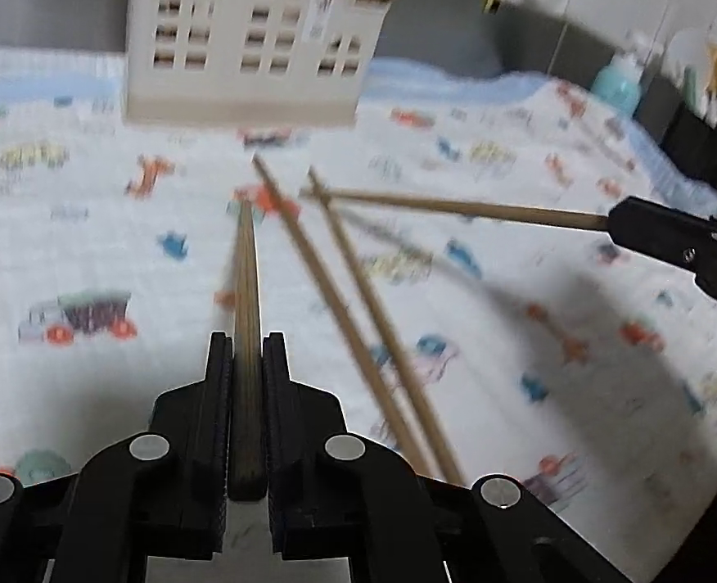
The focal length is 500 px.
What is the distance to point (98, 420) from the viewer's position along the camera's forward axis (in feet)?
0.572

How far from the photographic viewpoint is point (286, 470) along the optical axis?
0.080 meters

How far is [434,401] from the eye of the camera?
235 mm

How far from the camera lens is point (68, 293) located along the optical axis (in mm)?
208

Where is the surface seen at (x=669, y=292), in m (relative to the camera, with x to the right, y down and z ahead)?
(0.273, 0.011, 0.379)

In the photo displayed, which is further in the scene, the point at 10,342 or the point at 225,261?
the point at 225,261

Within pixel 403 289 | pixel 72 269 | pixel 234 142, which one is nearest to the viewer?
pixel 72 269

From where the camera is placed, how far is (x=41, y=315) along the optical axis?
19.5 centimetres

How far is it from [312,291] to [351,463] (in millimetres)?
184

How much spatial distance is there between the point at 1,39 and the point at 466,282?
1.327 feet

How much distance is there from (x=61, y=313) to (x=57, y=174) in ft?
0.369

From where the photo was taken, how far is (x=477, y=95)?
569mm

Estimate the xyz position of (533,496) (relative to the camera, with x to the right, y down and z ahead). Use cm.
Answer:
(3.0, 3.4, 7.5)

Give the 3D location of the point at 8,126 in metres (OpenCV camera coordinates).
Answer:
(-0.242, -0.112, 0.277)

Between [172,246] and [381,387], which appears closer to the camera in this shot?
[381,387]

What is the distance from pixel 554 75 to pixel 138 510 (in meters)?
0.799

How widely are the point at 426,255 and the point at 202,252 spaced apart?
0.442 feet

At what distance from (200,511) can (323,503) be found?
19 mm

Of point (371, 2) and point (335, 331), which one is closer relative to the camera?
point (335, 331)

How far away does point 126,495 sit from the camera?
0.067 meters

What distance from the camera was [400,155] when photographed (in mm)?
395

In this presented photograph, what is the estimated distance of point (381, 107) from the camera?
456mm

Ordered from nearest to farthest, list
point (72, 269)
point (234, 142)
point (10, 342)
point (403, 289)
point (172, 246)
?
point (10, 342) → point (72, 269) → point (172, 246) → point (403, 289) → point (234, 142)
